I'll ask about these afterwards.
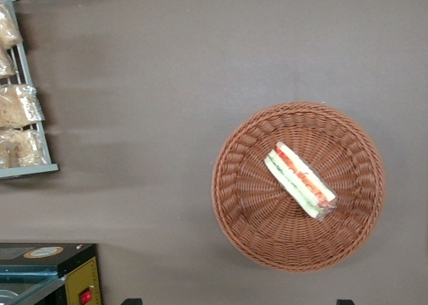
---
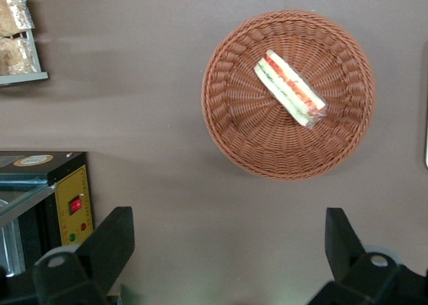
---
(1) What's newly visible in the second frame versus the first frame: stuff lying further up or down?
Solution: down
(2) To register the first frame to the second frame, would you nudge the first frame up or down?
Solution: up
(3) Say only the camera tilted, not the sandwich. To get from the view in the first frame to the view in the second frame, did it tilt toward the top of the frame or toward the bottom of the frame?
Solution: toward the bottom of the frame
